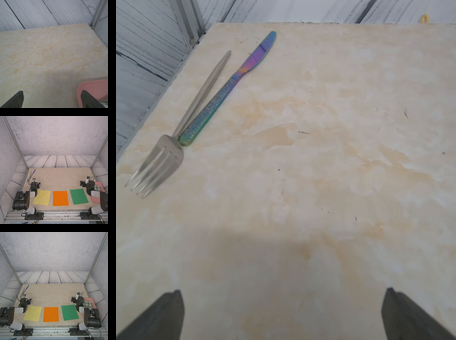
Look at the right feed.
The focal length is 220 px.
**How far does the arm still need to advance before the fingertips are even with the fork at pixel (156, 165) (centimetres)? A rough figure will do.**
11 cm

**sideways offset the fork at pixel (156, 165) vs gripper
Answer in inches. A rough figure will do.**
left: 4 in

